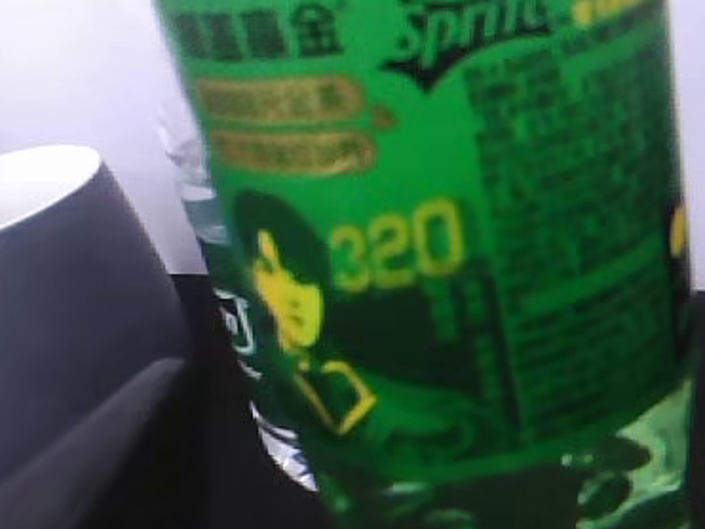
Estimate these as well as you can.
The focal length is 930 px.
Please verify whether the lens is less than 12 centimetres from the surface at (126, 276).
no

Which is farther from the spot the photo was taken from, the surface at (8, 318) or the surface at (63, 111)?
the surface at (63, 111)

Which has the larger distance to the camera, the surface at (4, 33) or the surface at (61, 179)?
the surface at (4, 33)

